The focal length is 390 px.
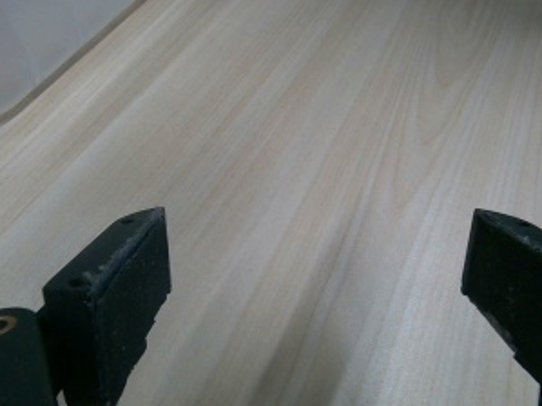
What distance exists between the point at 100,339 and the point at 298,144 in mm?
125

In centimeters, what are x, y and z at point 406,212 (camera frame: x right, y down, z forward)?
(5.7, 0.4, 16.3)

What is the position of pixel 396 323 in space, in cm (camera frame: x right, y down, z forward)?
(4.5, 4.3, 14.0)

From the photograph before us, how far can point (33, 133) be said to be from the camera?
15.3cm

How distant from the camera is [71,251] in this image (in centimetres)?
13.4

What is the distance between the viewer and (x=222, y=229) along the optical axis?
14.7 centimetres

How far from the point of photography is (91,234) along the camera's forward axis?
0.138 meters

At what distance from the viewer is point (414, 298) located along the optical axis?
0.145 meters

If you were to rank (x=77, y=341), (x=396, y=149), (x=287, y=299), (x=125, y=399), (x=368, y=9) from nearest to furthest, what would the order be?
(x=77, y=341), (x=125, y=399), (x=287, y=299), (x=396, y=149), (x=368, y=9)

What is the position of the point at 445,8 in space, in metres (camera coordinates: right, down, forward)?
(0.107, -0.120, 0.238)

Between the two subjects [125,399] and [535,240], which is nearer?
[535,240]

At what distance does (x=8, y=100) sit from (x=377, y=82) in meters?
0.160

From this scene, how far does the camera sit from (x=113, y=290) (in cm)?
6.6

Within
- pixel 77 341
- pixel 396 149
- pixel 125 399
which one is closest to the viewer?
pixel 77 341

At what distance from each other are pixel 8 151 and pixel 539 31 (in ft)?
0.975

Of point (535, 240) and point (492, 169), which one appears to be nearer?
point (535, 240)

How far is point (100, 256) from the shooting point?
0.227 feet

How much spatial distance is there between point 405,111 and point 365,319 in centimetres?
10.6

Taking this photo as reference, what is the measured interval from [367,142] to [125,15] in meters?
0.129

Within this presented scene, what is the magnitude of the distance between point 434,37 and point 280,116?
0.378 ft

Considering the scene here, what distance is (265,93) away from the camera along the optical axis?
18.1 centimetres

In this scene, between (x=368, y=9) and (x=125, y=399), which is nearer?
(x=125, y=399)

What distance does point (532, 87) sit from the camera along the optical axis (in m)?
0.216
